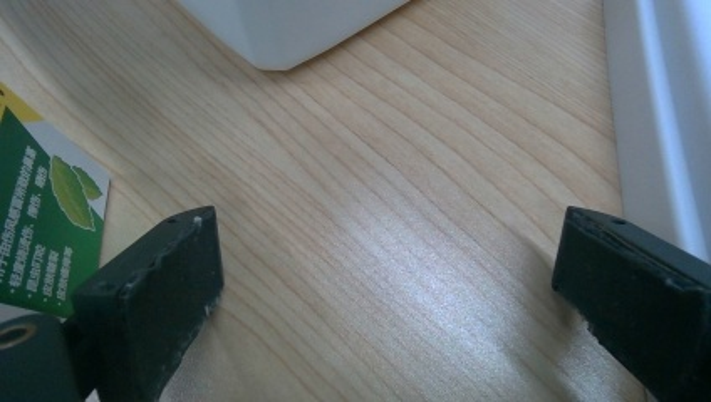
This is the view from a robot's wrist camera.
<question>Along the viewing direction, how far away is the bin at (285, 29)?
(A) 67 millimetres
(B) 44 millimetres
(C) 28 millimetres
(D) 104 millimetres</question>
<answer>(D) 104 millimetres</answer>
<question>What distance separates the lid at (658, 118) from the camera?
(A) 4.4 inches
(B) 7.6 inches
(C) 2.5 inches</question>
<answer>(A) 4.4 inches</answer>
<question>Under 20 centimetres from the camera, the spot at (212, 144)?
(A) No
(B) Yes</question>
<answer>(B) Yes</answer>
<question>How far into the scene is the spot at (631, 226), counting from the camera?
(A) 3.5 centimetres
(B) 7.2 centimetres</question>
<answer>(B) 7.2 centimetres</answer>
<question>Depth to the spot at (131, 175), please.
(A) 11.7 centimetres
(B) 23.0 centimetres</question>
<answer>(A) 11.7 centimetres</answer>
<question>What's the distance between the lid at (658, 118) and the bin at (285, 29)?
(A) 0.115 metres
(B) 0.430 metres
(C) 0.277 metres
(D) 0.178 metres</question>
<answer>(A) 0.115 metres</answer>
